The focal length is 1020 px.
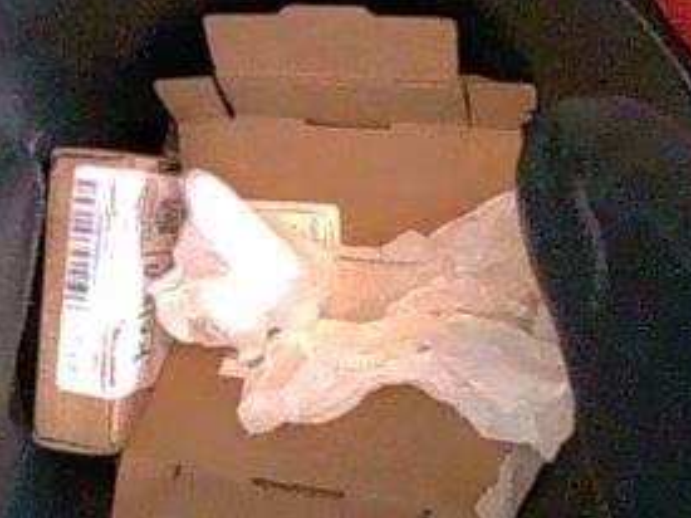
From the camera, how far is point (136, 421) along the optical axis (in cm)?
42.4

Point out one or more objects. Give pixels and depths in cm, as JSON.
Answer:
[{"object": "small labelled box", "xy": [101, 295], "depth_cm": 40.2}, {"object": "crumpled white paper", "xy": [405, 325], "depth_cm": 41.6}]

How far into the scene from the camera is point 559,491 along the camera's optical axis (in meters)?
0.41

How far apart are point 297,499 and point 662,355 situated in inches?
14.10

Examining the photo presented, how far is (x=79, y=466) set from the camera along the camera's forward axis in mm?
419

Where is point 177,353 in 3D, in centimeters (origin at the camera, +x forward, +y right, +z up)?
(43.4, -7.4, -4.1)

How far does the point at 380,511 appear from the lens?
41.2 centimetres

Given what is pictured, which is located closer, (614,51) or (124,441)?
(614,51)

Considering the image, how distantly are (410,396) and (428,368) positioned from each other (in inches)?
0.54

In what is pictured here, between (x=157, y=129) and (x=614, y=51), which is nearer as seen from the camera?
(x=614, y=51)

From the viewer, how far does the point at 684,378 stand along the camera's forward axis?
0.07 metres

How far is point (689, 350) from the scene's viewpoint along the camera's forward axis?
71 mm

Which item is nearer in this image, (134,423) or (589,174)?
(589,174)

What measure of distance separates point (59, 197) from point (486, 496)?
20.8cm

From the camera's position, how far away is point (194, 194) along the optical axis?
1.354 feet

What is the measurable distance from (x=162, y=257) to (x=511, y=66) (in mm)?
162

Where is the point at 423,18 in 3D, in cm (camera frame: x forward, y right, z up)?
(36.0, 2.7, 8.6)

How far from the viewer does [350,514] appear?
0.41m
